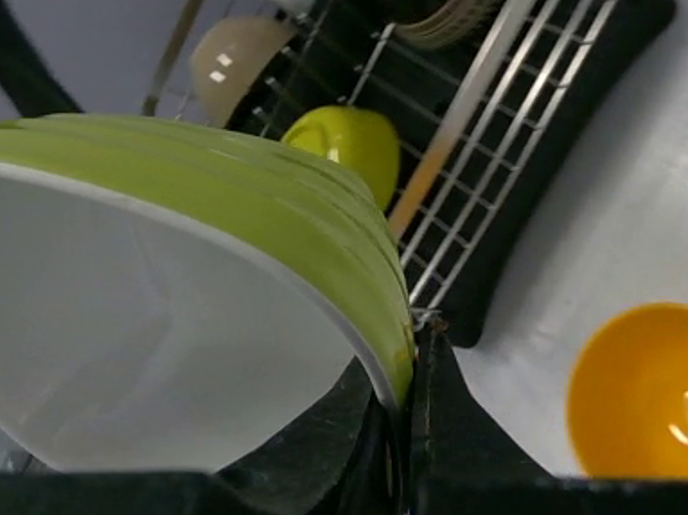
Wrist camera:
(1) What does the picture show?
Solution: A gripper holding a green and white bowl near a wire dish rack, with an orange bowl on the pale surface beside it.
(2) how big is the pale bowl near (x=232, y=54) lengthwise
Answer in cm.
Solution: 9.1 centimetres
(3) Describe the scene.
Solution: A dark gripper holds the rim of a large bowl that is green outside and white inside. Behind it is a metal wire dish rack holding a yellow-green item, a beige rounded item and a long stick-like utensil. An orange bowl sits on the pale surface to the right.
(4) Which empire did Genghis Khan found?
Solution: Genghis Khan founded the Mongol Empire.
